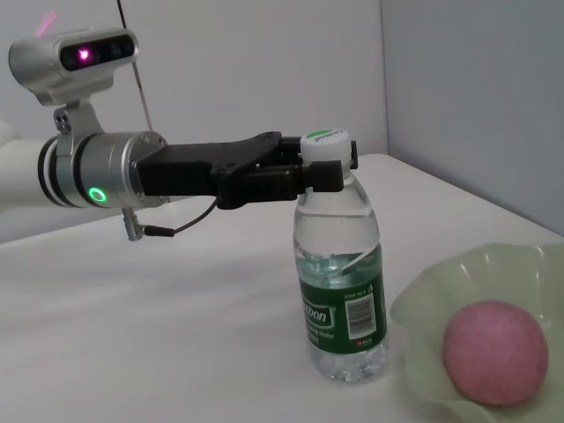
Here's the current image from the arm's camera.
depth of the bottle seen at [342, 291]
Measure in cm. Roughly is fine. 36
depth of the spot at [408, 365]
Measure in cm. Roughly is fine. 33
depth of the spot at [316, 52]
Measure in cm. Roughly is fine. 80
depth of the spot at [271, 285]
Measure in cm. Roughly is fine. 53
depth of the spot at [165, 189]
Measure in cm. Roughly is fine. 36
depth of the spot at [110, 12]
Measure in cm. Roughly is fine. 69
